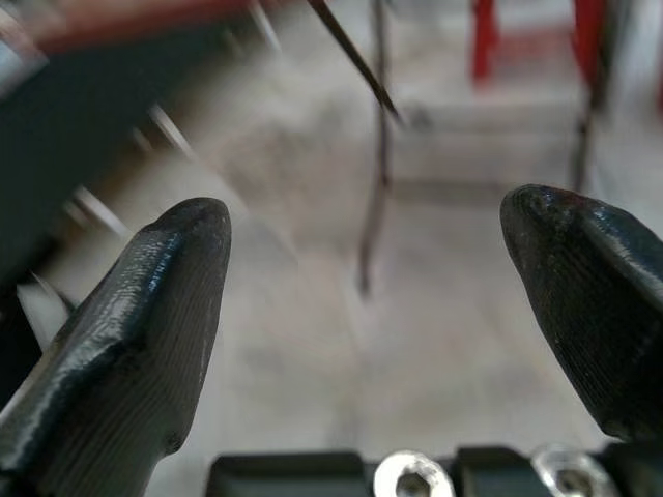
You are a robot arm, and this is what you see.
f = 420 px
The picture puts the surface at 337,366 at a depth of 0.925 meters.
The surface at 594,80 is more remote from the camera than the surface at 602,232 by 0.803 meters.
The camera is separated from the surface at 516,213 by 0.092 meters.
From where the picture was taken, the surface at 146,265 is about 0.064 meters away.
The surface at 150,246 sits 0.067 meters from the camera.
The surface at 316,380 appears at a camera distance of 0.918 meters.
